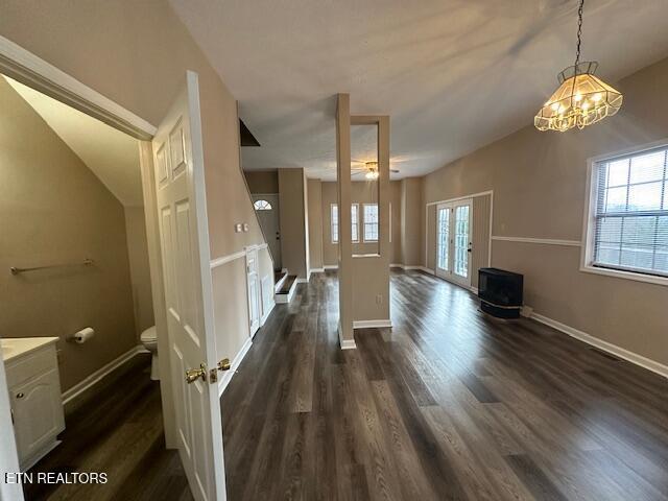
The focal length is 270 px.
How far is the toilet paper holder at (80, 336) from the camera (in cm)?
217.0
